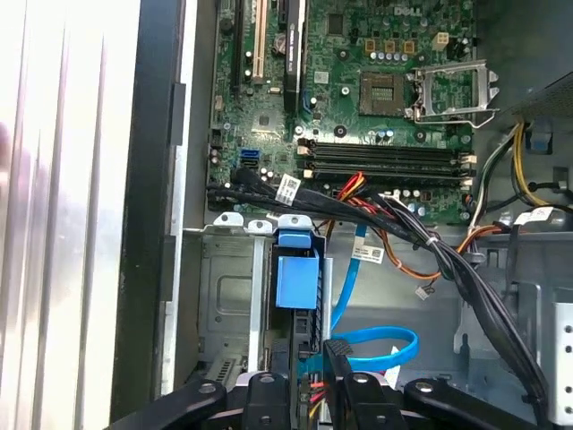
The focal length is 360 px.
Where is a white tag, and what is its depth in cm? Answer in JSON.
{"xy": [289, 185], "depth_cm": 24.9}
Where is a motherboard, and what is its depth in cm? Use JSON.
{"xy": [325, 93], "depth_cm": 33.4}
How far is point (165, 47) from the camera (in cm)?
17.1
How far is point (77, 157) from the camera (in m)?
0.35
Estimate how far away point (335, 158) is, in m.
0.32
